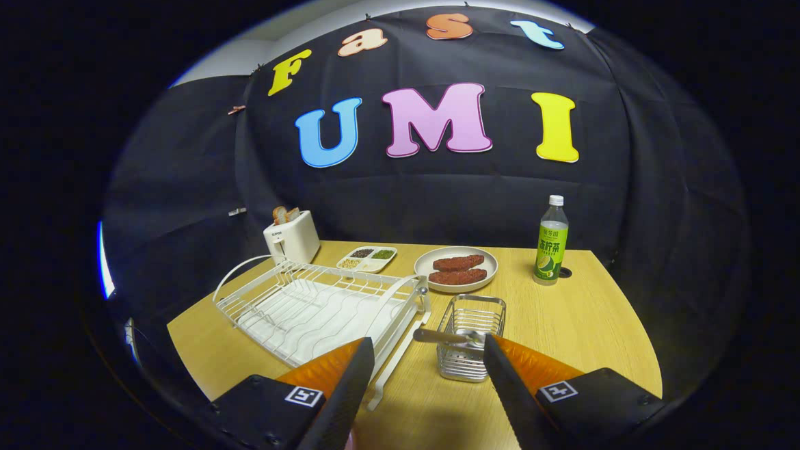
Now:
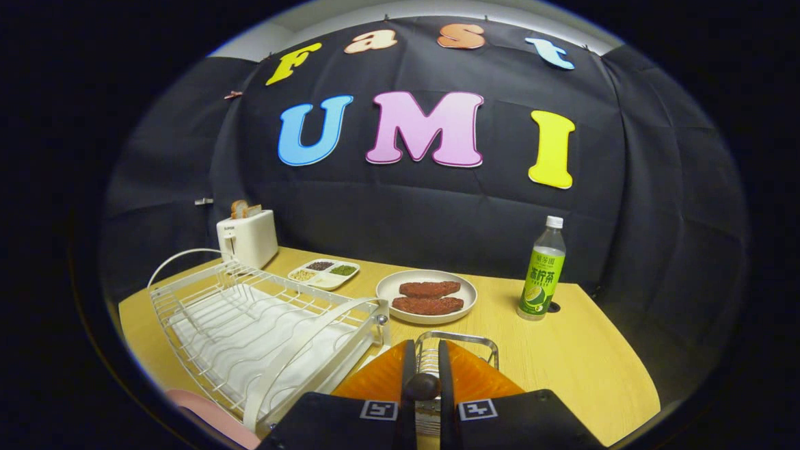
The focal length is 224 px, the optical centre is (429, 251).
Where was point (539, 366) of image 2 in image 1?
[549, 324]
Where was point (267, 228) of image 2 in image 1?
[308, 227]
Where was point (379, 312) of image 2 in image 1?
[420, 286]
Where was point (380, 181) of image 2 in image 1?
[403, 172]
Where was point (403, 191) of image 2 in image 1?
[425, 179]
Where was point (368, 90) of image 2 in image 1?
[374, 90]
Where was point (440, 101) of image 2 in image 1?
[444, 94]
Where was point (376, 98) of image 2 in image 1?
[384, 98]
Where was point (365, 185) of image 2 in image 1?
[390, 178]
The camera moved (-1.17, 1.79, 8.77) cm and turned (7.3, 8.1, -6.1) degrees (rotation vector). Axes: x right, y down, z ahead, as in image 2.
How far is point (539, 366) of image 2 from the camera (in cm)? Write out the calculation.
In image 1: (549, 324)
Lens distortion: too large to triangulate
Depth ≈ 24.3 cm
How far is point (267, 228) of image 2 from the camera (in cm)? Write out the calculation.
In image 1: (308, 227)
Lens distortion: too large to triangulate
Depth ≈ 52.5 cm
